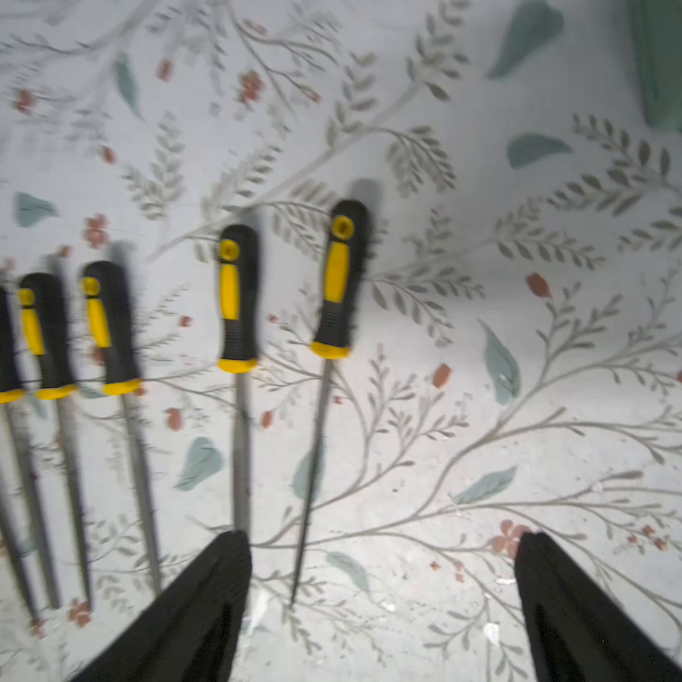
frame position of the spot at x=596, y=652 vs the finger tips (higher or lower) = lower
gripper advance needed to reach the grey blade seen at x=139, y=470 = 8.7 centimeters
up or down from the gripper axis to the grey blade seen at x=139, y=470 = down
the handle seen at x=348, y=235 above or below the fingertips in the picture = above
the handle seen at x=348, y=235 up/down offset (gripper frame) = up by 5.2 centimeters
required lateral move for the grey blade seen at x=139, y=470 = left
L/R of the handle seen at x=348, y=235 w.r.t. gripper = left
